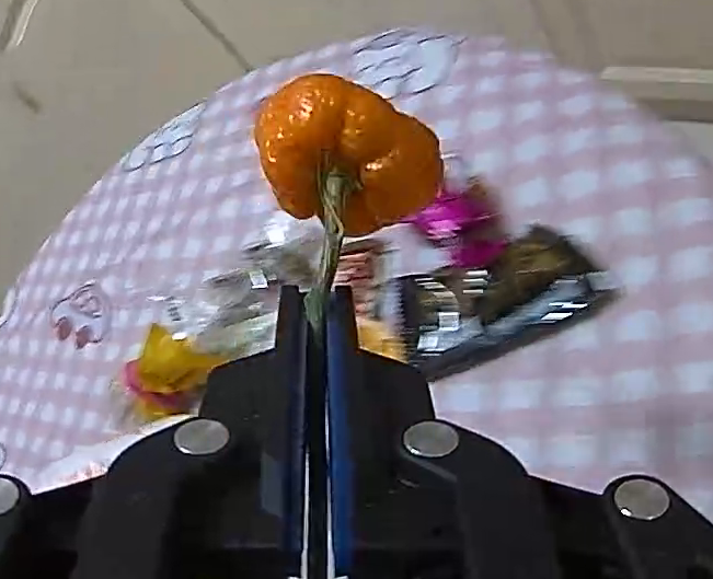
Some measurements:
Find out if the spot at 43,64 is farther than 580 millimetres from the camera Yes
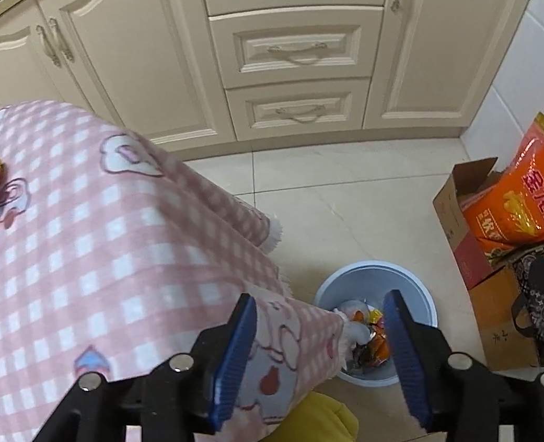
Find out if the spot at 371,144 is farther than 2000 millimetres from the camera No
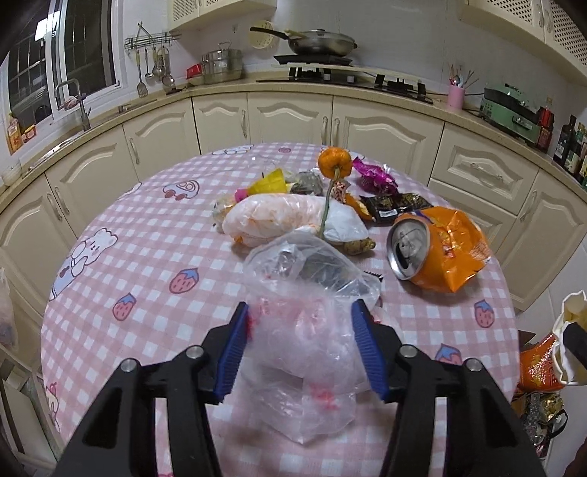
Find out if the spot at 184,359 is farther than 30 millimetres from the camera Yes
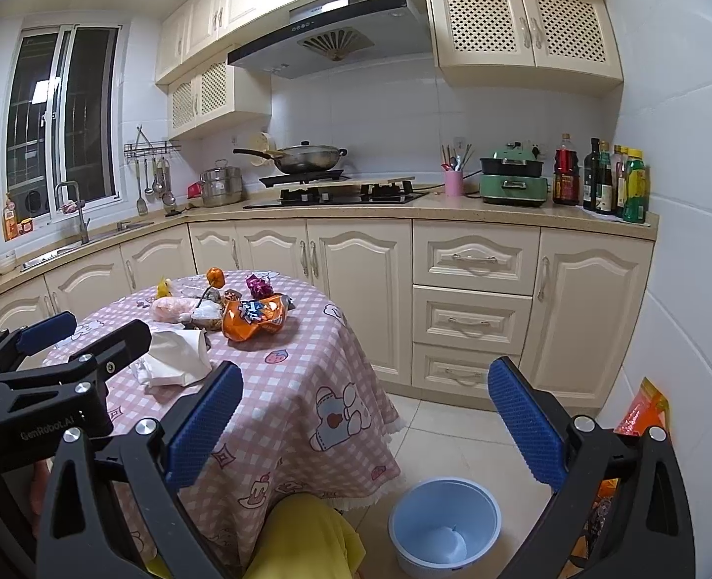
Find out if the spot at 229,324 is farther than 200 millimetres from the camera Yes
